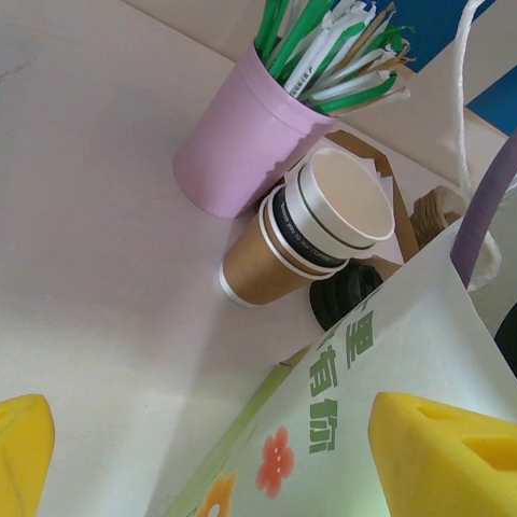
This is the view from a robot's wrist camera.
With fingers that open to 6 in, is the pink cup narrow enough for the gripper to close around it? (yes/no) -> Yes.
If a person carried the pink cup to the handle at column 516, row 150, would they be moving it farther from the camera or closer to the camera? -> Closer.
To get to the handle in this view, which way must the pink cup slide, left or right? -> Right.
